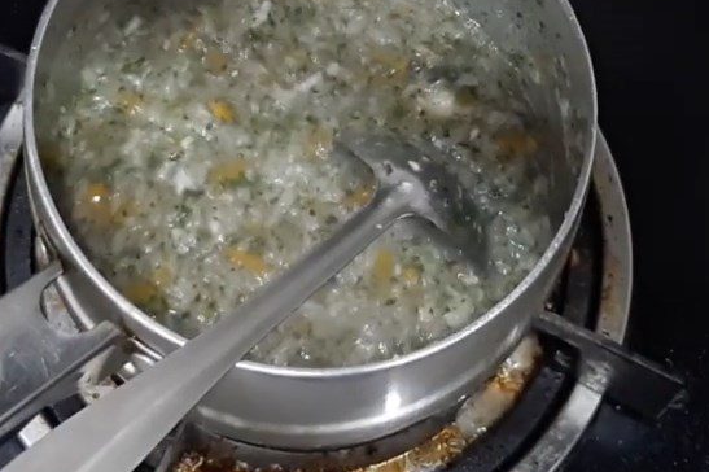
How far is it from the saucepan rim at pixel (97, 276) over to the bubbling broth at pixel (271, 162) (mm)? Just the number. 106
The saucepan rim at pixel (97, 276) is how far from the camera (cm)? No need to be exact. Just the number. 52
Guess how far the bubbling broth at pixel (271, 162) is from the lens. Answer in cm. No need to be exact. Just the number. 60
